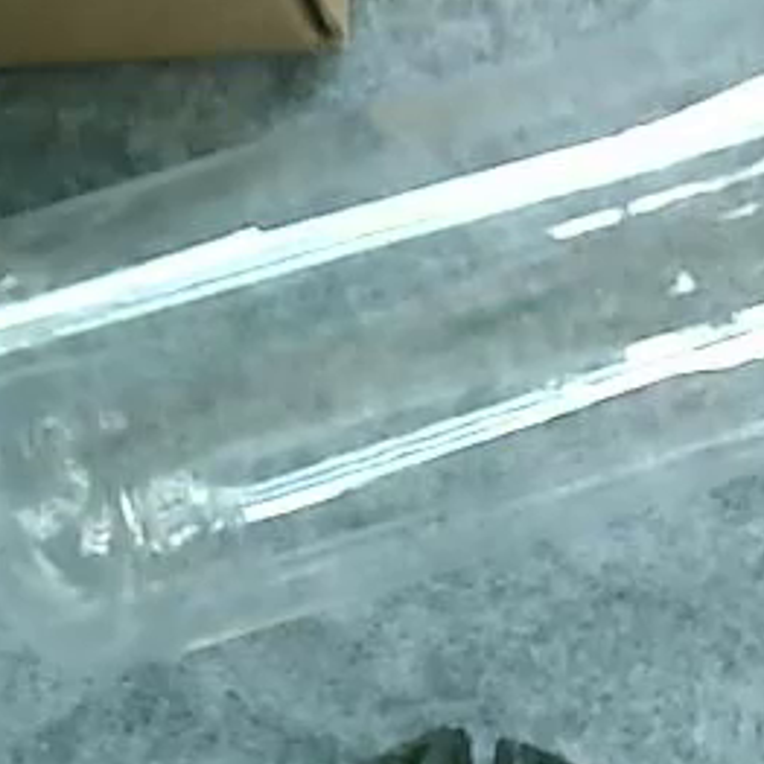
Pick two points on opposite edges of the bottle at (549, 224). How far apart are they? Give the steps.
True size: about 4.9 cm
Edge pixels: (502, 76), (634, 493)
Size in pixels = sqrt((634 - 502)^2 + (493 - 76)^2) = 437 px
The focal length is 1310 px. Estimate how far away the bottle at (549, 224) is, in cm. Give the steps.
Distance = focal length * true size / size in pixels = 1310 * 4.9 / 437 = 14.7 cm
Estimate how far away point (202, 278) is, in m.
0.144
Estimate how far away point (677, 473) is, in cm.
14.0
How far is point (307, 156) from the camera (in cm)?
14.6
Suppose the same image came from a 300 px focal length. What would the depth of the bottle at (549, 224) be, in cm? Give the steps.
Distance = focal length * true size / size in pixels = 300 * 4.9 / 437 = 3.4 cm
